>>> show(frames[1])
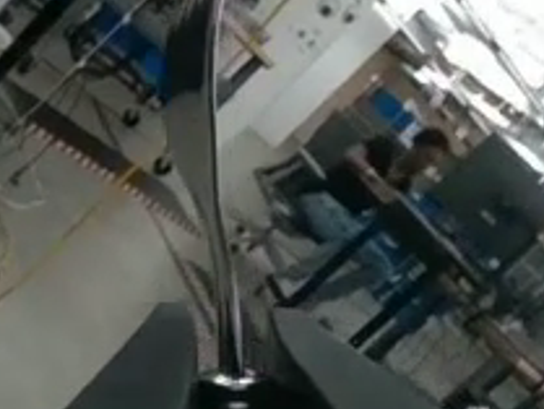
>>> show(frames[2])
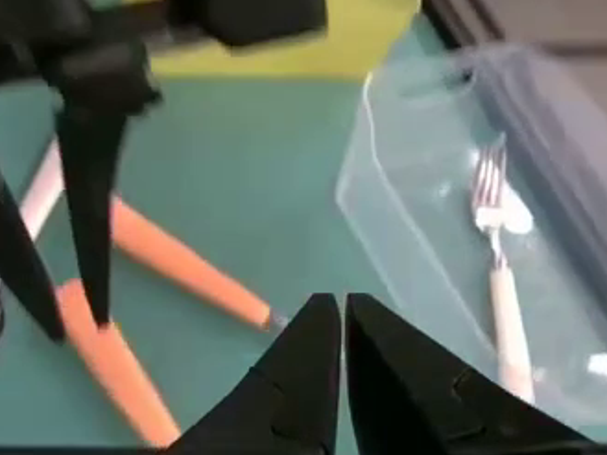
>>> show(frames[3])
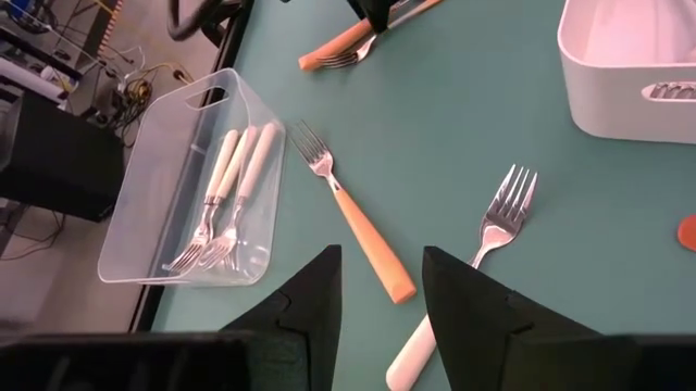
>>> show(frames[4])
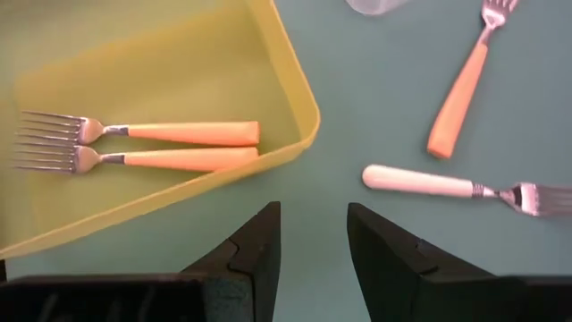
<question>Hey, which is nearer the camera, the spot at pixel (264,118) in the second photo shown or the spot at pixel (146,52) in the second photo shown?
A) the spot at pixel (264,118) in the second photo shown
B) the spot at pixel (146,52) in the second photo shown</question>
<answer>B</answer>
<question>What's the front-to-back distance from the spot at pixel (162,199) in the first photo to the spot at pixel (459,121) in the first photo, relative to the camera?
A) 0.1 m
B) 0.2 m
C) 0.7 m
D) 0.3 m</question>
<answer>C</answer>
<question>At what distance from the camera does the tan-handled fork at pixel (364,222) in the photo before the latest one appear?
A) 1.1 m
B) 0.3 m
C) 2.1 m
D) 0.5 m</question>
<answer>B</answer>
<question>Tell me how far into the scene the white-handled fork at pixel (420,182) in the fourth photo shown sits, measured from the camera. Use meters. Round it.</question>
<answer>0.2 m.</answer>
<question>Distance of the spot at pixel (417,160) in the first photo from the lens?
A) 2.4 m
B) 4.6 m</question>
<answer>B</answer>
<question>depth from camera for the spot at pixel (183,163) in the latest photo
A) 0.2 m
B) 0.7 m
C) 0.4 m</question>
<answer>A</answer>
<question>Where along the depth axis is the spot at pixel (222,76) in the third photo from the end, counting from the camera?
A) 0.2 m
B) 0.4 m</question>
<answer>B</answer>
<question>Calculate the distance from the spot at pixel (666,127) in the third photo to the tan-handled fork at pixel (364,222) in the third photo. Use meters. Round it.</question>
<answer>0.2 m.</answer>
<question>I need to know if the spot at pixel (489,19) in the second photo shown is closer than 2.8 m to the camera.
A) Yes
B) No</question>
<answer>A</answer>
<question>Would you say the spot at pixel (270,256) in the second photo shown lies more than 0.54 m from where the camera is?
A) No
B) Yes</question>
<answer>A</answer>
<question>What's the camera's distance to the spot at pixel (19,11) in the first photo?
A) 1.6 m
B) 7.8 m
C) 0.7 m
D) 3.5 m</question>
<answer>D</answer>
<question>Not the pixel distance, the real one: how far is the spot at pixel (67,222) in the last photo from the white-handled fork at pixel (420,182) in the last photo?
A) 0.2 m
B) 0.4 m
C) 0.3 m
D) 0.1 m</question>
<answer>C</answer>
